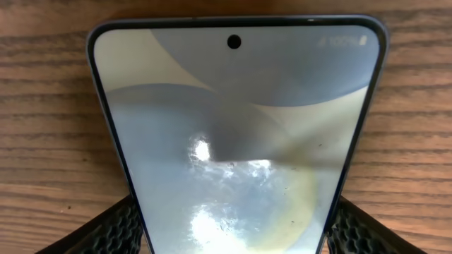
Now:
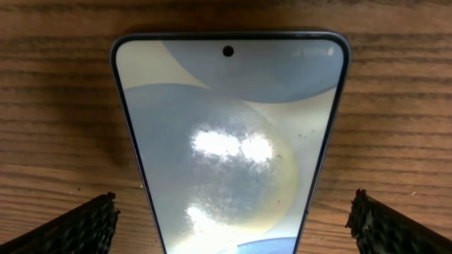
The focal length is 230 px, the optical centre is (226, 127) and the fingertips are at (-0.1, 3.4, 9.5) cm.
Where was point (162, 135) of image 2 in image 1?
[153, 145]
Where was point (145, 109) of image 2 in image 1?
[132, 114]
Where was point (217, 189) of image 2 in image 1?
[220, 208]
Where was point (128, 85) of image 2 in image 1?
[112, 86]
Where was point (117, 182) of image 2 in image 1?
[110, 199]
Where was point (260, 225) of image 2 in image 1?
[270, 249]
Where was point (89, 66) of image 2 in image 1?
[66, 70]
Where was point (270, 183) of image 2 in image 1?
[283, 201]
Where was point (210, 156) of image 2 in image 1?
[212, 170]
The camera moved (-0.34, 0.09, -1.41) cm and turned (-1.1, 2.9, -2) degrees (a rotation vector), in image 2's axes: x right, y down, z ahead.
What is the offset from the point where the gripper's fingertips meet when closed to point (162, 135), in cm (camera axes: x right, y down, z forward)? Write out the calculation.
In image 1: (153, 145)
Lens distortion: small
Without the rotation = (153, 145) rotated by (1.1, -2.9, 2) degrees = (140, 138)
Shift in x = 140 - 162 = -22 px
Pixels from centre = 140 - 226 = -86 px
Depth = (focal length * move right - pixels from centre * move ahead) / shift = (230 * (-0.34) - (-86) * (-1.41)) / (-22) = (-78.2 - 121.26) / (-22) = -199.46 / (-22) = 9.1 cm
Right of the camera = (x - centre x) * depth / focal length = (162 - 226) * 9.1 / 230 = -2.5 cm
Down from the camera = (y - centre y) * depth / focal length = (135 - 127) * 9.1 / 230 = 0.3 cm
From the fingertips = (right, down, depth) - fingertips = (-2.5, 0.3, 9.1) - (-0.1, 3.4, 9.5) = (-2.4, -3.1, -0.4) cm
If I closed now, would that point be between the fingertips? no
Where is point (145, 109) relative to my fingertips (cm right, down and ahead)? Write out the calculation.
In image 1: (132, 114)
Lens distortion: small
Without the rotation = (132, 114) rotated by (1.1, -2.9, 2) degrees = (119, 106)
Shift in x = 119 - 145 = -26 px
Pixels from centre = 119 - 226 = -107 px
Depth = (focal length * move right - pixels from centre * move ahead) / shift = (230 * (-0.34) - (-107) * (-1.41)) / (-26) = (-78.2 - 150.87) / (-26) = -229.07 / (-26) = 8.8 cm
Right of the camera = (x - centre x) * depth / focal length = (145 - 226) * 8.8 / 230 = -3.1 cm
Down from the camera = (y - centre y) * depth / focal length = (109 - 127) * 8.8 / 230 = -0.7 cm
From the fingertips = (right, down, depth) - fingertips = (-3.1, -0.7, 8.8) - (-0.1, 3.4, 9.5) = (-3.0, -4.1, -0.7) cm
If I closed now, would that point be between the fingertips? no
